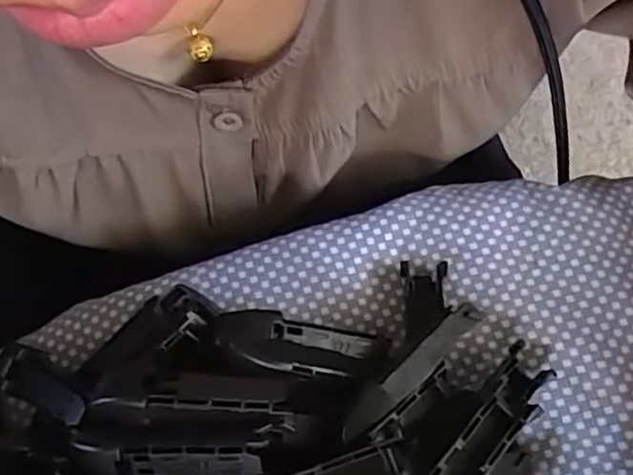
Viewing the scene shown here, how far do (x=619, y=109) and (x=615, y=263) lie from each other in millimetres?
1011

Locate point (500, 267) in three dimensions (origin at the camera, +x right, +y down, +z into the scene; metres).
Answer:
(0.074, 0.012, 0.267)

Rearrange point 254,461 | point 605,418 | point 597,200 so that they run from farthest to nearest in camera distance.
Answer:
point 597,200 → point 605,418 → point 254,461

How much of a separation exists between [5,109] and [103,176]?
6.1 cm

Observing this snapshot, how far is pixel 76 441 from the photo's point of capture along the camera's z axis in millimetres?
221

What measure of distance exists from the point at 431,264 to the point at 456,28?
9.4 cm

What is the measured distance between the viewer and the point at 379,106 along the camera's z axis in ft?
0.946

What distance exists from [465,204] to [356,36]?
8.3 cm

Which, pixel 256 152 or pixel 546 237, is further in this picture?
pixel 256 152

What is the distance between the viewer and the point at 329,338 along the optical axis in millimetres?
244

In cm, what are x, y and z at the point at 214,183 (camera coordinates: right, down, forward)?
(-4.8, -2.6, 31.4)

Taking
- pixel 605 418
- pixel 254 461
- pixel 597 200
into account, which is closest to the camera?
pixel 254 461

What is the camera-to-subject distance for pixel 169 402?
0.215 metres

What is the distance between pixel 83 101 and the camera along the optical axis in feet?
0.865

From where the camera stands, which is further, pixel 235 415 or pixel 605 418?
pixel 605 418

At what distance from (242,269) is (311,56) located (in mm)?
91

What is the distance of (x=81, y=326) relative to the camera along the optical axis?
27.0 cm

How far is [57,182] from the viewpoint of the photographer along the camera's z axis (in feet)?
0.913

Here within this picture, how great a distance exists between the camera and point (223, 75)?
0.317m

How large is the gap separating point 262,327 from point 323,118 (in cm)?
9.7

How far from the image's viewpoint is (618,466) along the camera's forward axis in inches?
9.72

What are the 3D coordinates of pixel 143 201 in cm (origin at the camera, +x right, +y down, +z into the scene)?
(-8.0, -1.7, 30.5)

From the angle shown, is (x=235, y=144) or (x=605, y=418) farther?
(x=235, y=144)
